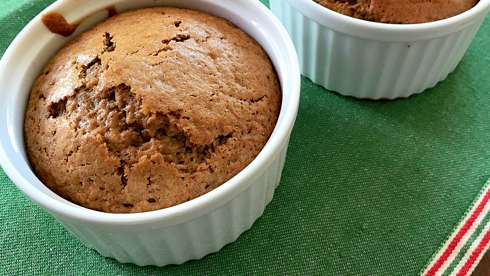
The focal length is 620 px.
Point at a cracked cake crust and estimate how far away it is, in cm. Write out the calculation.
Pixel: (150, 109)
Opposite edges: (28, 149), (272, 71)
Span in the image = √((272 - 28)² + (149 - 71)²) = 256 px
Physical span ≈ 7.6 cm
Depth = focal length · physical span / span in the image = 620 · 7.6 / 256 = 18.4 cm
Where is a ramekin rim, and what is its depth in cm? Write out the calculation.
Pixel: (183, 207)
Opposite edges: (2, 167), (298, 95)
Span in the image = √((298 - 2)² + (167 - 95)²) = 305 px
Physical span ≈ 8.3 cm
Depth = focal length · physical span / span in the image = 620 · 8.3 / 305 = 16.9 cm
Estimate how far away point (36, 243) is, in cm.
20.5
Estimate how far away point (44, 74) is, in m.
0.196
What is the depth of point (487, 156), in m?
0.229
